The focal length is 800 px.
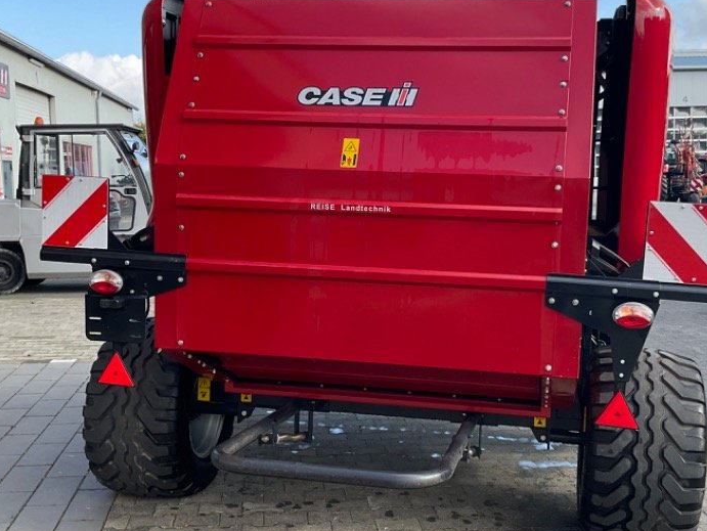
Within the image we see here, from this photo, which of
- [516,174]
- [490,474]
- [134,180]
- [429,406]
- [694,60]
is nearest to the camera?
[516,174]

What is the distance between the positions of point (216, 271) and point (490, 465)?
89.6 inches

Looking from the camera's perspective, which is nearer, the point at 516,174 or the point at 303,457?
the point at 516,174

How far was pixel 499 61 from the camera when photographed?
3.24 metres

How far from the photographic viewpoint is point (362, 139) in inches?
129

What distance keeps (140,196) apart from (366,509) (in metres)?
7.58

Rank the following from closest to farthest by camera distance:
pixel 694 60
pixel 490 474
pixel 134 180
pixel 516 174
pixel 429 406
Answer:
pixel 516 174, pixel 429 406, pixel 490 474, pixel 134 180, pixel 694 60

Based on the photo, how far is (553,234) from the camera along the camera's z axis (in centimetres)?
308

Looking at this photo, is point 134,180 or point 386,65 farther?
point 134,180

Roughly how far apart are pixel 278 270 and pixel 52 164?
9141 millimetres

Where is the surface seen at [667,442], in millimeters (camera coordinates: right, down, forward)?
(1354, 763, 3372)

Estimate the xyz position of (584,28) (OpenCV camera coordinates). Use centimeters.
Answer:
(94, -97, 320)

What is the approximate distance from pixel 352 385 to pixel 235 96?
1.41 meters

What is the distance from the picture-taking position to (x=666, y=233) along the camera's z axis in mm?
3065

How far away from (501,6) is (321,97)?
2.74 feet

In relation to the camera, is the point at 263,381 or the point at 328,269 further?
the point at 263,381

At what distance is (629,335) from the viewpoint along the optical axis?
311cm

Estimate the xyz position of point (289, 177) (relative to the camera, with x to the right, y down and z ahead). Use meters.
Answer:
(-0.26, -0.36, 3.30)

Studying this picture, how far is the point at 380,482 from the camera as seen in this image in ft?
11.2

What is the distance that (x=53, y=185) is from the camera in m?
3.67

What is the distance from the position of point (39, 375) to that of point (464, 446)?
175 inches

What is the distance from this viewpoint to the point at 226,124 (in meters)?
3.41

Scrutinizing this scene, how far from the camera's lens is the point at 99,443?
158 inches
